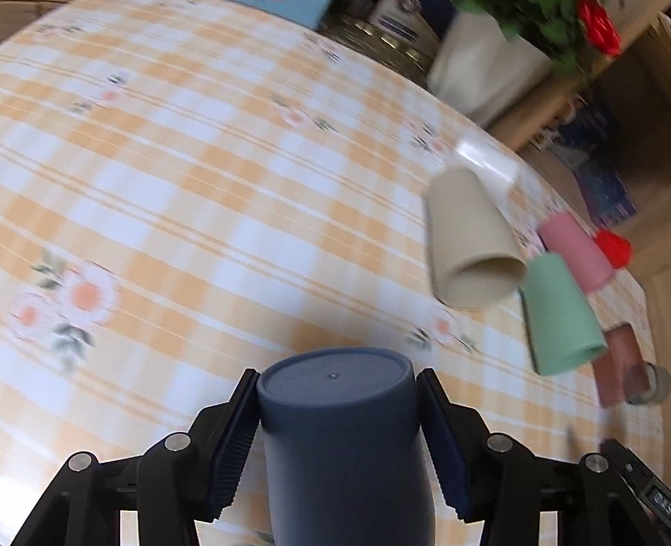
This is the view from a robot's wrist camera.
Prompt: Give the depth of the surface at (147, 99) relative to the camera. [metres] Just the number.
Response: 0.233

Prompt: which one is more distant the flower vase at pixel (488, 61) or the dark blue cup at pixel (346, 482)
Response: flower vase

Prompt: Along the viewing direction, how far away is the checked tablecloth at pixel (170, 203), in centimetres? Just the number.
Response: 20.3

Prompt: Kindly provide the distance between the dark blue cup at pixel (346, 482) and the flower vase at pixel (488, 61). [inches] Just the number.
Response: 20.2

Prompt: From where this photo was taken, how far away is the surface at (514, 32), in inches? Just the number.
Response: 11.9

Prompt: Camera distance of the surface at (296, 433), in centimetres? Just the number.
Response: 9.0

